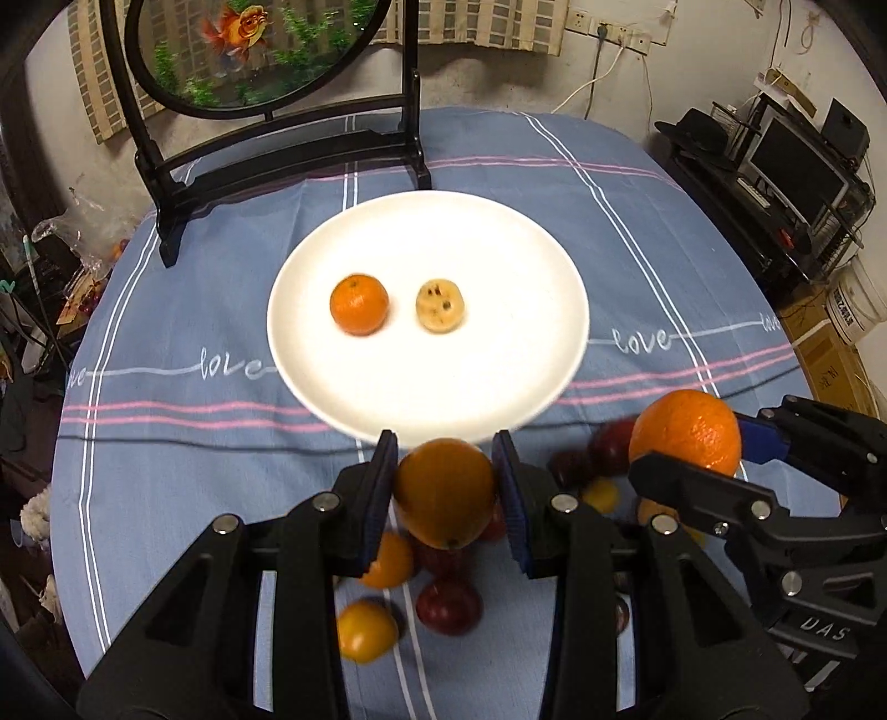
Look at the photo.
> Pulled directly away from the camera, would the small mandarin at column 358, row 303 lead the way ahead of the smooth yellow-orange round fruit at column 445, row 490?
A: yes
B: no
A
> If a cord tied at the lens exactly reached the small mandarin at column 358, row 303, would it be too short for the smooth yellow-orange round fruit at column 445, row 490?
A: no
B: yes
A
